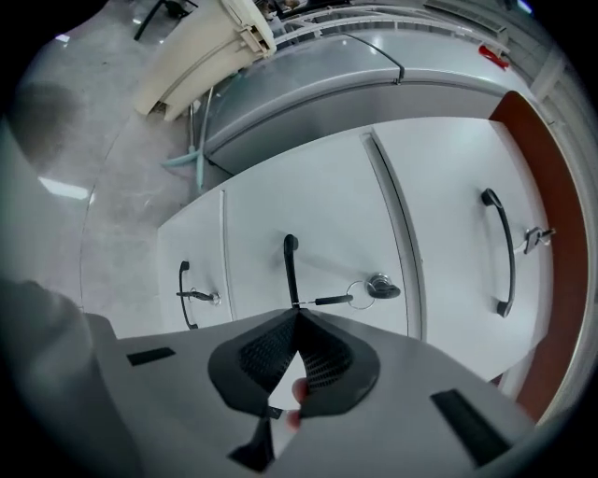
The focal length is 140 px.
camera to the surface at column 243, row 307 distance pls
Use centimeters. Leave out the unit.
14.4
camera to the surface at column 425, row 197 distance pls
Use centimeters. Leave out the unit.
9.0
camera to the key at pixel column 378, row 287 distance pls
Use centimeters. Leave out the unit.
10.0
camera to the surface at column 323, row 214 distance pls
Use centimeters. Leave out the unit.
12.5
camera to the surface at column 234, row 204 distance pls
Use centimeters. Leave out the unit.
16.7
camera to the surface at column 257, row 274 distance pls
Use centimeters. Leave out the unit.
14.2
